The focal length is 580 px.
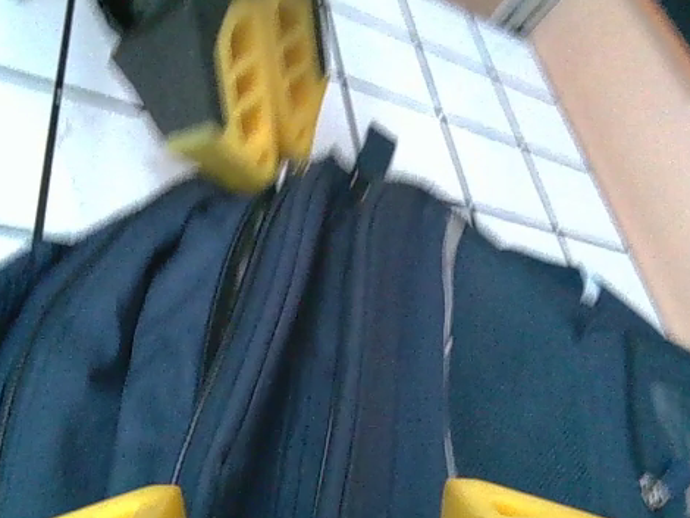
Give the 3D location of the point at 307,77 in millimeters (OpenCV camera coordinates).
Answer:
(-13, -61, 199)

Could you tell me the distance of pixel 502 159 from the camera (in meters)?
0.534

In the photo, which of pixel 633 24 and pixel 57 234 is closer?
pixel 57 234

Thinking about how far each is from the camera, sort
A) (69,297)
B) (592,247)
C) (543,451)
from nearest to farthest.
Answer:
(69,297)
(543,451)
(592,247)

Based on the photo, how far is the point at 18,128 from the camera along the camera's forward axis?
282 mm

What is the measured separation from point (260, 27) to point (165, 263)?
0.253ft

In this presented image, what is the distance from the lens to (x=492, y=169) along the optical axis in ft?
1.688

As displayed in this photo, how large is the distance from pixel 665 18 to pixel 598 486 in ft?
1.797

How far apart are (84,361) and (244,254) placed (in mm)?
55

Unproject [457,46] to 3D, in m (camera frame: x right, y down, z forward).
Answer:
(0.113, -0.215, 0.614)

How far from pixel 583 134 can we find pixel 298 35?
56.5cm

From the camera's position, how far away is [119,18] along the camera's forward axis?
190 millimetres

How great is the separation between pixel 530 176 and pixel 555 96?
0.197 meters

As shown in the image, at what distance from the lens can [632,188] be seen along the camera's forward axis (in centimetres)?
61.5

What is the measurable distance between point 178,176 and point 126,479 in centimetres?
21.2

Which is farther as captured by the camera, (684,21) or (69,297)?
(684,21)

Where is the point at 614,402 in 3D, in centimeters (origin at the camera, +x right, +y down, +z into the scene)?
(13.6, 7.3, 29.9)

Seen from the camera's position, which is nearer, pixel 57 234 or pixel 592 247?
pixel 57 234

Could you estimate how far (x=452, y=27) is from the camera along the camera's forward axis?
0.634 metres

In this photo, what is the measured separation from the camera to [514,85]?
2.081 ft

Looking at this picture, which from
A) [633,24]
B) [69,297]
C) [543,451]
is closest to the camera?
[69,297]

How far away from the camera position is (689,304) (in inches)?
21.38

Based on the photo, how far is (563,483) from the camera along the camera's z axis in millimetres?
250
